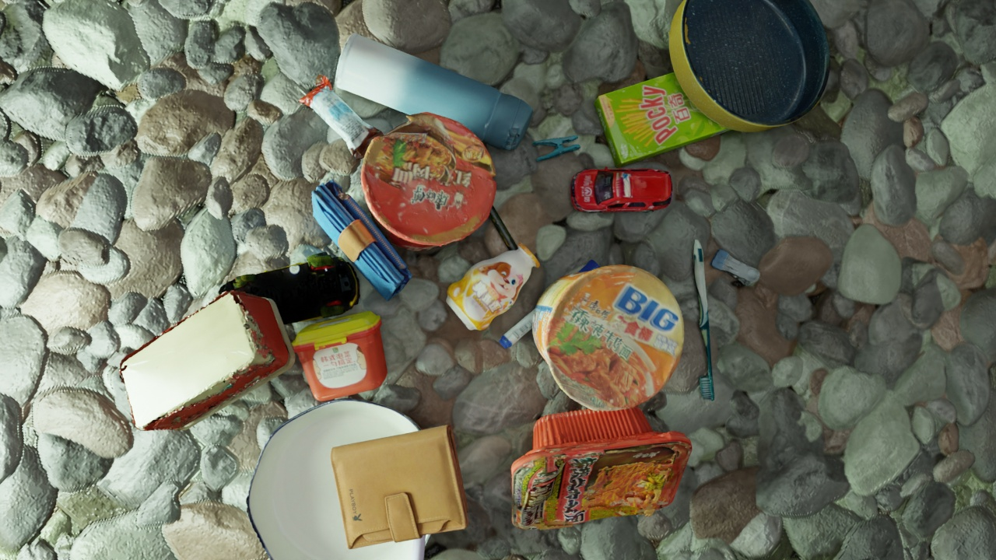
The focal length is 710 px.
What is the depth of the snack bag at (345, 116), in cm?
81.3
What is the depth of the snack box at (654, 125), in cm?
84.8
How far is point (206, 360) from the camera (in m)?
0.691
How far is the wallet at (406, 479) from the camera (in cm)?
73.8
